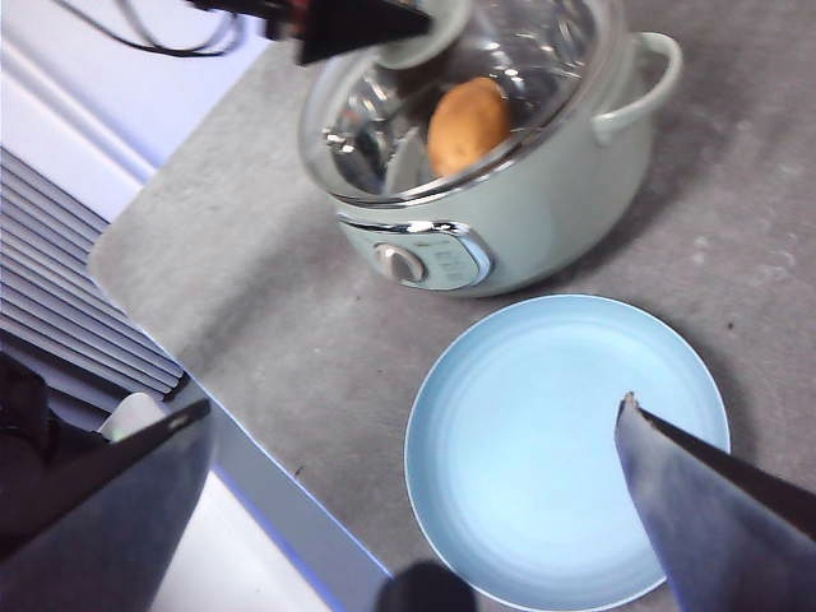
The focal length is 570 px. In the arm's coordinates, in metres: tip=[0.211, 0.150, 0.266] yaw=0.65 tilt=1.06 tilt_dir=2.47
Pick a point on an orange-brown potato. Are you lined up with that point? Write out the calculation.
Orange-brown potato: pixel (472, 115)
Where the gripper would land if lowered straight down: (593, 600)
Error right in the image ≈ -0.017 m
Error up in the image ≈ 0.303 m
Image right, in the arm's axes = (cos(yaw), sin(yaw)) = (cos(0.65), sin(0.65)) = (0.796, 0.605)
Image up, in the arm's axes = (-sin(yaw), cos(yaw)) = (-0.605, 0.796)
Move = error right * image right + error up * image up = -0.017 * (0.796, 0.605) + 0.303 * (-0.605, 0.796) = (-0.197, 0.231) m
Target = tip + move = (0.211, 0.150) + (-0.197, 0.231) = (0.014, 0.381) m
Distance to move = sqrt((-0.197)^2 + 0.231^2) = 0.304 m
Lined up (within 0.02 m)? 0.304 >= 0.02, so no
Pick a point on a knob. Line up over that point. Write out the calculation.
Knob: pixel (398, 262)
Where the gripper would land if lowered straight down: (593, 600)
Error right in the image ≈ -0.084 m
Error up in the image ≈ 0.202 m
Image right, in the arm's axes = (cos(yaw), sin(yaw)) = (cos(0.65), sin(0.65)) = (0.796, 0.605)
Image up, in the arm's axes = (-sin(yaw), cos(yaw)) = (-0.605, 0.796)
Move = error right * image right + error up * image up = -0.084 * (0.796, 0.605) + 0.202 * (-0.605, 0.796) = (-0.189, 0.110) m
Target = tip + move = (0.211, 0.150) + (-0.189, 0.110) = (0.022, 0.260) m
Distance to move = sqrt((-0.189)^2 + 0.110^2) = 0.219 m
Lined up to begin with (within 0.02 m)? 0.219 >= 0.02, so no
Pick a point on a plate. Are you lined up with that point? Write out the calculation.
Plate: pixel (523, 504)
Where the gripper would land if lowered straight down: (593, 600)
Error right in the image ≈ -0.034 m
Error up in the image ≈ 0.057 m
Image right, in the arm's axes = (cos(yaw), sin(yaw)) = (cos(0.65), sin(0.65)) = (0.796, 0.605)
Image up, in the arm's axes = (-sin(yaw), cos(yaw)) = (-0.605, 0.796)
Move = error right * image right + error up * image up = -0.034 * (0.796, 0.605) + 0.057 * (-0.605, 0.796) = (-0.062, 0.025) m
Target = tip + move = (0.211, 0.150) + (-0.062, 0.025) = (0.149, 0.175) m
Distance to move = sqrt((-0.062)^2 + 0.025^2) = 0.067 m
Lined up (within 0.02 m)? 0.067 >= 0.02, so no
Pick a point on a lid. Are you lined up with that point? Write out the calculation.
Lid: pixel (372, 101)
Where the gripper would land if lowered straight down: (593, 600)
Error right in the image ≈ -0.097 m
Error up in the image ≈ 0.355 m
Image right, in the arm's axes = (cos(yaw), sin(yaw)) = (cos(0.65), sin(0.65)) = (0.796, 0.605)
Image up, in the arm's axes = (-sin(yaw), cos(yaw)) = (-0.605, 0.796)
Move = error right * image right + error up * image up = -0.097 * (0.796, 0.605) + 0.355 * (-0.605, 0.796) = (-0.292, 0.224) m
Target = tip + move = (0.211, 0.150) + (-0.292, 0.224) = (-0.081, 0.374) m
Distance to move = sqrt((-0.292)^2 + 0.224^2) = 0.368 m
Lined up (within 0.02 m)? 0.368 >= 0.02, so no
